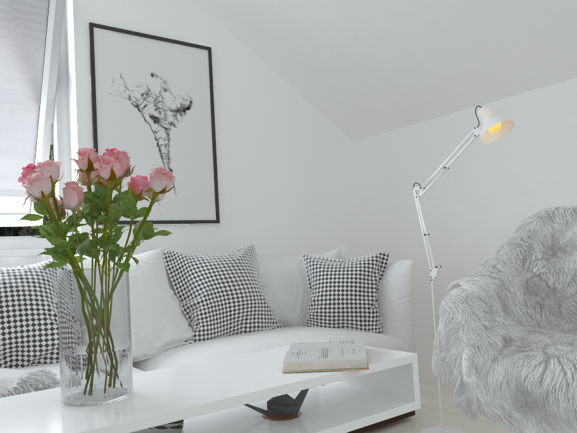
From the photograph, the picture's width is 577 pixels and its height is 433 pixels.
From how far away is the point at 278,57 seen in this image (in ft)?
11.4

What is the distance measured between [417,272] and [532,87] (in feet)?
4.27

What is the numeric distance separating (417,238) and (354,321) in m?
1.04

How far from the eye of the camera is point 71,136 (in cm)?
291

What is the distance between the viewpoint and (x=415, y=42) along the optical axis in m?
2.91

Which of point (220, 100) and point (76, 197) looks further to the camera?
point (220, 100)

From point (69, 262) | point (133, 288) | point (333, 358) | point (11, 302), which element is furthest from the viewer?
point (133, 288)

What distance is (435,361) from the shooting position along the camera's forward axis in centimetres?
185

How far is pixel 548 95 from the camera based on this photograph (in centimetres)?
281

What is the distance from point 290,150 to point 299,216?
17.6 inches

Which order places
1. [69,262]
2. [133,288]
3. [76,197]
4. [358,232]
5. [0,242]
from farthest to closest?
[358,232] → [0,242] → [133,288] → [69,262] → [76,197]

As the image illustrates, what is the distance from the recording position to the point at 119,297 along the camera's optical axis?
4.19 feet

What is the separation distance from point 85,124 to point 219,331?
1.29 metres

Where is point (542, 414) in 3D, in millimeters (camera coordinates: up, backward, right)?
(-578, -1571, 739)

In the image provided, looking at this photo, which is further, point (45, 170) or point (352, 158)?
point (352, 158)

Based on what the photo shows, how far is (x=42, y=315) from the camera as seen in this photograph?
2137 millimetres

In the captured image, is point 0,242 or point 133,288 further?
point 0,242

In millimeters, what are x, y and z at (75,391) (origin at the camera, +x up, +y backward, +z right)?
(-393, -1225, -478)

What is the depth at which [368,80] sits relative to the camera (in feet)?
10.9

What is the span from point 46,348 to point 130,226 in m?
1.00

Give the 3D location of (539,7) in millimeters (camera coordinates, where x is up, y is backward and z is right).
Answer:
(935, -2439, 1125)

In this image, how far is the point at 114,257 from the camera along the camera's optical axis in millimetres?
1267

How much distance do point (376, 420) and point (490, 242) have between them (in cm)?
188
